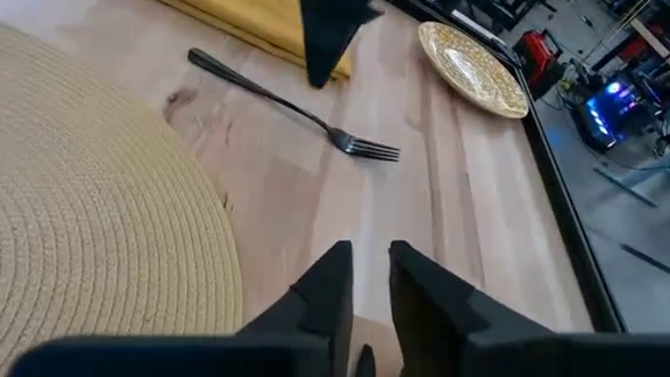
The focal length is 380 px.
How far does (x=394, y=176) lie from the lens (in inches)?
14.11

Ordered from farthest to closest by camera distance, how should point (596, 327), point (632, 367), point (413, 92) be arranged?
point (413, 92) → point (596, 327) → point (632, 367)

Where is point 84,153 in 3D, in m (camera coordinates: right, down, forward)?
(-0.150, -0.021, 0.223)

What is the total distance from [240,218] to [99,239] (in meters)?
0.082

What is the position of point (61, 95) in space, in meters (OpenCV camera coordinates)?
(-0.175, -0.059, 0.239)

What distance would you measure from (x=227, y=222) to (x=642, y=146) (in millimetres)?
3599

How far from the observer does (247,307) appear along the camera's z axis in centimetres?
21.7

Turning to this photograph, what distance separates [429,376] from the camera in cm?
7.4

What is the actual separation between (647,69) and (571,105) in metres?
0.548

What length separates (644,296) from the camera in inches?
76.93

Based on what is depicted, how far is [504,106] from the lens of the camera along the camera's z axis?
558mm

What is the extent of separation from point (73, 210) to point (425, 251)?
0.823ft

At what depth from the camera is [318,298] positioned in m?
0.068

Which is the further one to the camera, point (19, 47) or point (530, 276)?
point (530, 276)

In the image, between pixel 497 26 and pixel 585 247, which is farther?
pixel 497 26

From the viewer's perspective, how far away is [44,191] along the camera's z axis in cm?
19.9

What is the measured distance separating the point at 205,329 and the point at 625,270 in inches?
98.08

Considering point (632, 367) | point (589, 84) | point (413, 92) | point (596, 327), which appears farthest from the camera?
point (589, 84)

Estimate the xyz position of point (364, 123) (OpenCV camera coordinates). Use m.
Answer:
(0.030, -0.066, 0.388)

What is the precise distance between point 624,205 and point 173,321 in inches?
122.99

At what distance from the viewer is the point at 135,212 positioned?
21.6 centimetres

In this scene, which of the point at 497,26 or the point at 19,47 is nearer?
the point at 19,47

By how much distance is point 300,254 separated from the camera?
0.257 m
